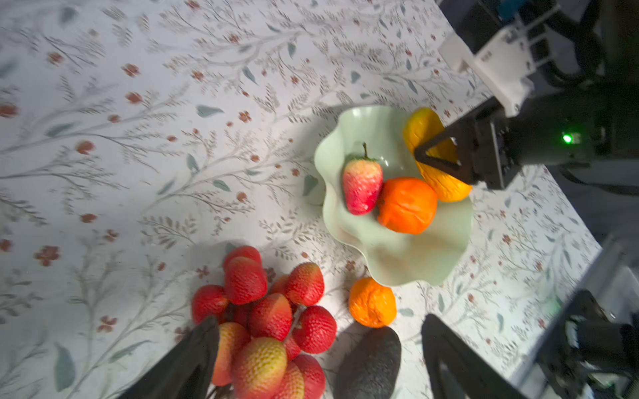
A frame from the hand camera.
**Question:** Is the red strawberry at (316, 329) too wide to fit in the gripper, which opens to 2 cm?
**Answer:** yes

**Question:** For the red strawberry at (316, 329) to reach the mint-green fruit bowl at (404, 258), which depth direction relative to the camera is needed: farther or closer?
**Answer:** farther

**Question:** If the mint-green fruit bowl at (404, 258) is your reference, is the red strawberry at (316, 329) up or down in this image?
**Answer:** down

